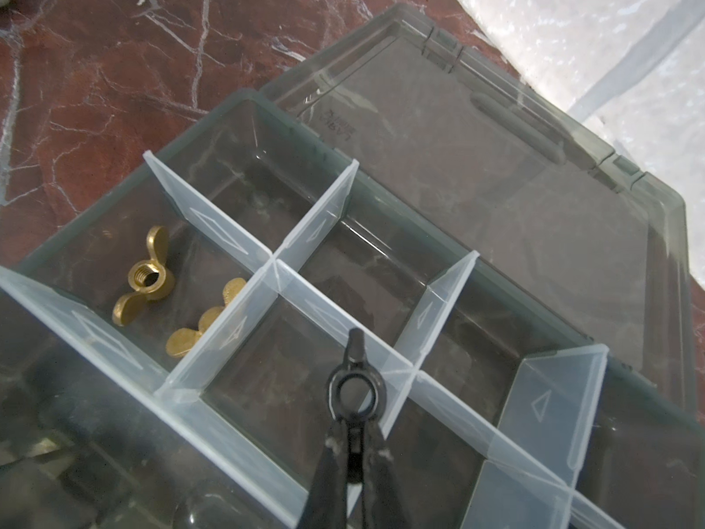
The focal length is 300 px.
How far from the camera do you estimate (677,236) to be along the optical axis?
25.1 centimetres

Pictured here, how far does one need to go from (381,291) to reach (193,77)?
0.20 meters

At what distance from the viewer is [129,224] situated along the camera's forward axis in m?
0.14

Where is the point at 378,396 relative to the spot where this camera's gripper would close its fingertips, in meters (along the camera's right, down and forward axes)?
(0.010, -0.010, 0.004)

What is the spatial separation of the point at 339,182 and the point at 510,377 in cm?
15.3

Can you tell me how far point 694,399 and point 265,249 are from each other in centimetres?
26.2

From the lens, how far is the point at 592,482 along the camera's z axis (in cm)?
17.4

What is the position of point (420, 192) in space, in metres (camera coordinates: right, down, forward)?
(0.050, -0.050, 0.222)

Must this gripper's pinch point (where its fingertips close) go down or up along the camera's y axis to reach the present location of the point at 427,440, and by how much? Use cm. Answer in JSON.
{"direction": "down", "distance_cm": 4.0}

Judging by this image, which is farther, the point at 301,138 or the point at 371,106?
the point at 371,106

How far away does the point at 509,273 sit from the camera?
213 millimetres

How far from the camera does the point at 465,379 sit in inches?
7.11

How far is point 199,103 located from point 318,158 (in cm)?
11.2

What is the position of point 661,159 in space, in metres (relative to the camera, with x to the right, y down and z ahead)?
(0.276, -0.088, 0.268)

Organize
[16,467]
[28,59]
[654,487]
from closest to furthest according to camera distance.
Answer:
[16,467], [654,487], [28,59]

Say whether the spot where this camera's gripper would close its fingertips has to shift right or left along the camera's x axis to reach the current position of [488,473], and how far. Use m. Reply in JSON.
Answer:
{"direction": "right", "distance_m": 0.074}

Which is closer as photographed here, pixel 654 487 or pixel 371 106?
pixel 654 487

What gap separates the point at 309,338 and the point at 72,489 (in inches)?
4.68

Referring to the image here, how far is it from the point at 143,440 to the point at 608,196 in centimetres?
36.8

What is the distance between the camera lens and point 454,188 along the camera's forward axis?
0.756 feet

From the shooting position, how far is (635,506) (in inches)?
6.13

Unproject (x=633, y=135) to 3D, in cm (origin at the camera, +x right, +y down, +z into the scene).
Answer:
(25.9, -11.1, 27.6)

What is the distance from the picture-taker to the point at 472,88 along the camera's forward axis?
0.890ft

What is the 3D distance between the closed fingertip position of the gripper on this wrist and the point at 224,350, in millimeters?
73

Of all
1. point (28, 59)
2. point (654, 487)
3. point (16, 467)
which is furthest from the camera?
point (28, 59)

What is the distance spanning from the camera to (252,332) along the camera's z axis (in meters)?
0.16

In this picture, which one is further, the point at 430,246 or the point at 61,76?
the point at 61,76
